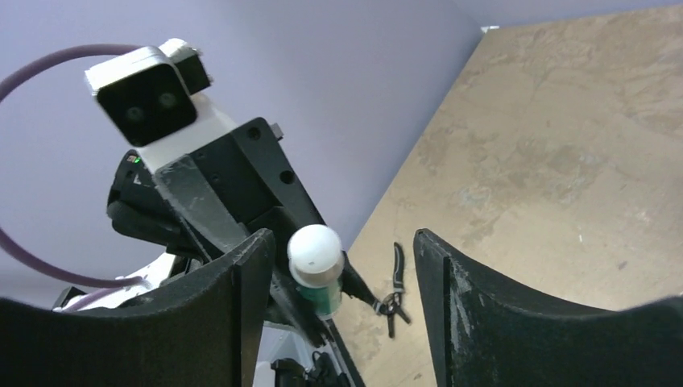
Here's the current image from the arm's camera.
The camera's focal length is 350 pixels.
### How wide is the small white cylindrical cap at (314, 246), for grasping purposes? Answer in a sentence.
The small white cylindrical cap at (314, 246) is roughly 1.9 cm across.

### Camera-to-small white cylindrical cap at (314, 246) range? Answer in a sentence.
The estimated depth of the small white cylindrical cap at (314, 246) from the camera is 12.4 cm.

